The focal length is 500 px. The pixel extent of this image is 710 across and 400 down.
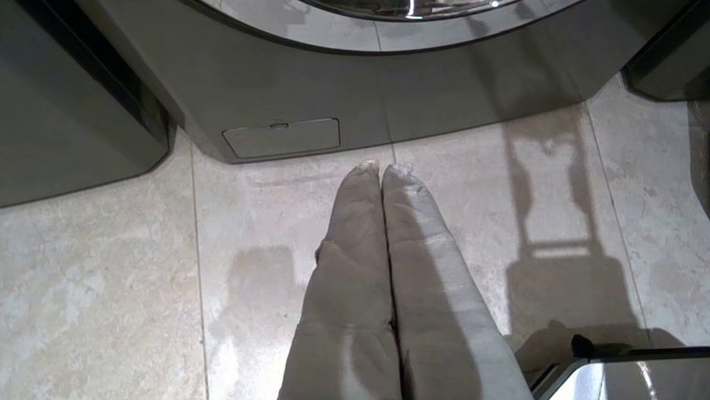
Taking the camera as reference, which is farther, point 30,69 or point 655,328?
point 655,328

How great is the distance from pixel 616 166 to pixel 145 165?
0.757m

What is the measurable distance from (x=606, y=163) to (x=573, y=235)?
136mm

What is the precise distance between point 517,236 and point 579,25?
33.3cm

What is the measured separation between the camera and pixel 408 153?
32.61 inches

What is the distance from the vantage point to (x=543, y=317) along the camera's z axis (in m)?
0.761

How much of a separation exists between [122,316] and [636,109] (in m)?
0.902

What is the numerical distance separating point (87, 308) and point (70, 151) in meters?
0.259

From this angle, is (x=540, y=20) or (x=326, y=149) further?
(x=326, y=149)

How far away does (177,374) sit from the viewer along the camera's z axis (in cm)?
74.0

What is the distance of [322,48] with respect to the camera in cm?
51.0

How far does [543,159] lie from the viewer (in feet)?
2.712

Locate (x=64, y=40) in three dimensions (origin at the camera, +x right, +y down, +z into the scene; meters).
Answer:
(-0.304, -0.167, 0.511)

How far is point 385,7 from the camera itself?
463 mm

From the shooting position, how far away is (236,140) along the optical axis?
715 millimetres

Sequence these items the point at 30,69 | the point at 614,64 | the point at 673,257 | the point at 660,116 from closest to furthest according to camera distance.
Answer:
the point at 30,69 < the point at 614,64 < the point at 673,257 < the point at 660,116

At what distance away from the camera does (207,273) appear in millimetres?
779

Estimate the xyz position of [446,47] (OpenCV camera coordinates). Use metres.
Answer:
(0.100, -0.167, 0.556)

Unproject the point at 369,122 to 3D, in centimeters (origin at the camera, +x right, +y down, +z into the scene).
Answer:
(1.9, -11.1, 71.9)

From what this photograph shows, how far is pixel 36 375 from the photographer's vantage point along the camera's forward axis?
74.2 cm

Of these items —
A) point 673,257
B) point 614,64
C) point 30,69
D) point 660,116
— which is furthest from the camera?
point 660,116

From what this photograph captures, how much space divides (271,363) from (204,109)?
1.275 feet

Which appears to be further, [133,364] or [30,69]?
[133,364]
